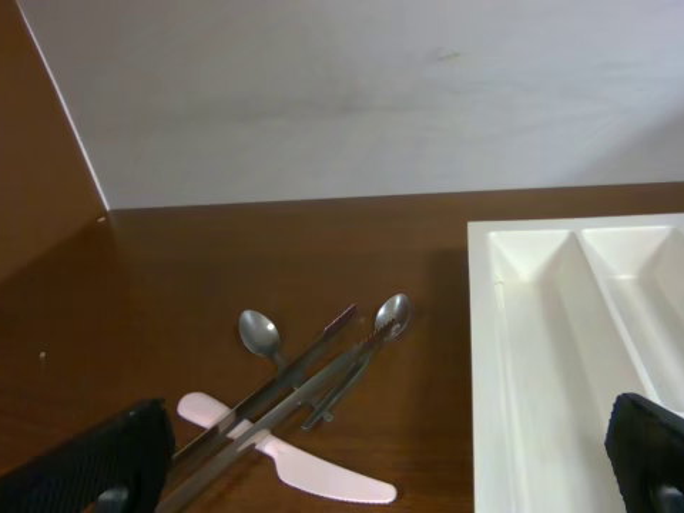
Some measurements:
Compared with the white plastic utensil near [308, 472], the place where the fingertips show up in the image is higher.
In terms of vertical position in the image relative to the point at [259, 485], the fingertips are further up.
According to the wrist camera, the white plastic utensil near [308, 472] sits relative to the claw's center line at 16cm down.
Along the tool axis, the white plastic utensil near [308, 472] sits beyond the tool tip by 12cm.
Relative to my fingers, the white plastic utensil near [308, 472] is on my left.
